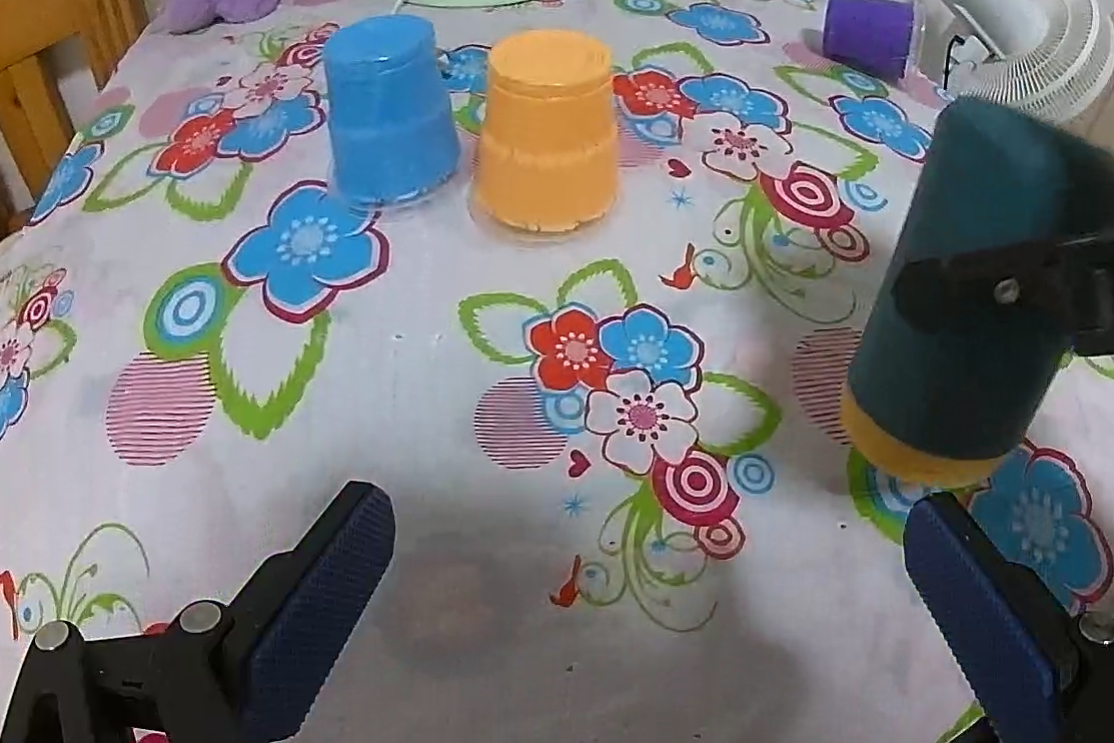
[request] Would a person facing the camera need to reach to their left to get the blue cup seen at (388, 113)?
A. yes
B. no
[reply] B
[request] Would rotating the camera to the left push the blue cup seen at (388, 113) further from the centre of view?
A. no
B. yes
[reply] A
[request] In a depth map coloured red for near and blue for far, would the purple cup seen at (869, 35) be bluer than the orange cup seen at (545, 133)?
A. yes
B. no
[reply] A
[request] To widen the gap between the orange cup seen at (545, 133) and the white fan, which way in the picture should the orange cup seen at (545, 133) be slid, left or right?
A. right
B. left
[reply] B
[request] Starting from the middle of the photo, should the arm slide left or right to avoid the dark teal cup seen at (942, 385)?
A. left
B. right
[reply] A
[request] Which side edge of the image, left or right, would the purple cup seen at (869, 35) reach first if pushed sideways along the shortest route out?
A. right
B. left
[reply] A
